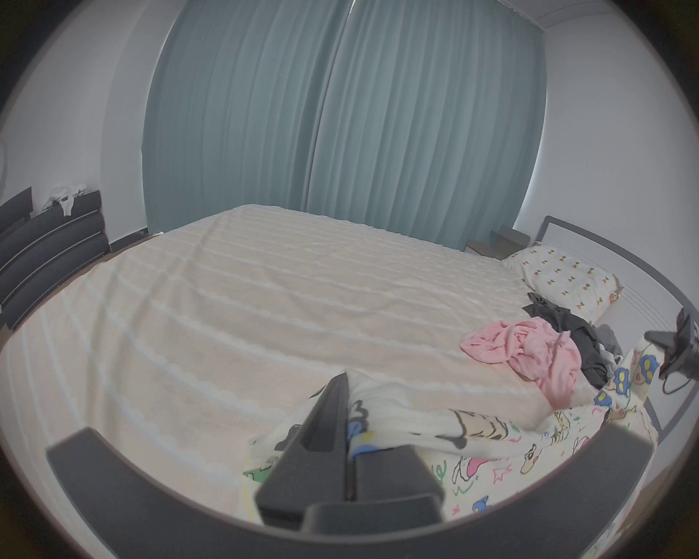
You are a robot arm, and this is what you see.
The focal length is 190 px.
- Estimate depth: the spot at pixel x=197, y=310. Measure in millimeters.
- I'd estimate 261 millimeters.
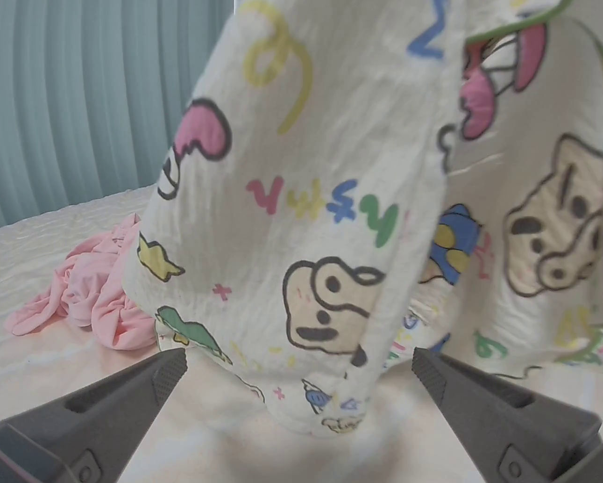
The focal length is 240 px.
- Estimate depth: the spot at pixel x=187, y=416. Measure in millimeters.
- I'd estimate 151 millimeters.
